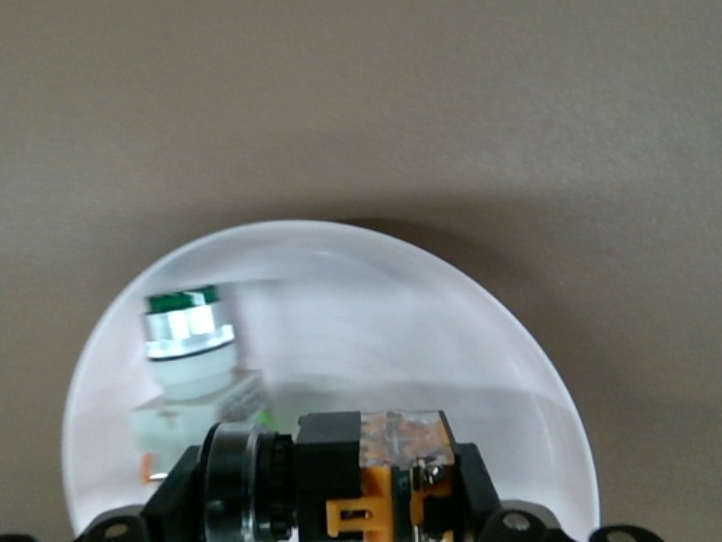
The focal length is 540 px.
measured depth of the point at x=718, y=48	16 cm.
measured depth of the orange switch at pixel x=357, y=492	13 cm.
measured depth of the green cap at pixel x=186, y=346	18 cm.
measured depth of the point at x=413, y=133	18 cm.
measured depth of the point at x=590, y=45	17 cm.
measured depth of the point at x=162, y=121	20 cm.
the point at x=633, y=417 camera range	18 cm.
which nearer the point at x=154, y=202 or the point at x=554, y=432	The point at x=554, y=432.
